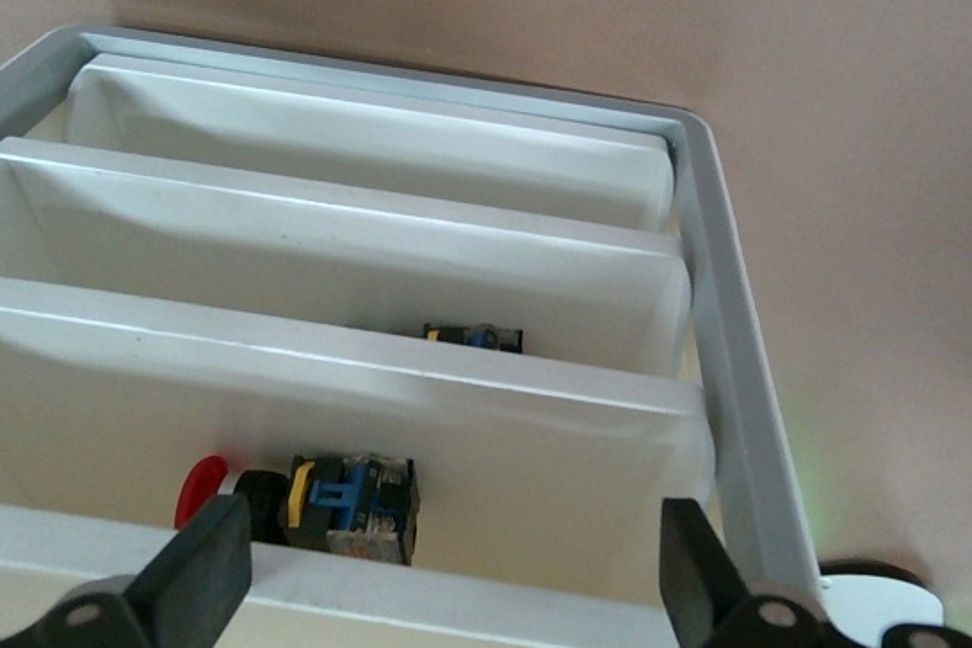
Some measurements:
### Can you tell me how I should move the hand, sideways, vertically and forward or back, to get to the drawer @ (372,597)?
18 millimetres left, 9 millimetres down, 11 millimetres back

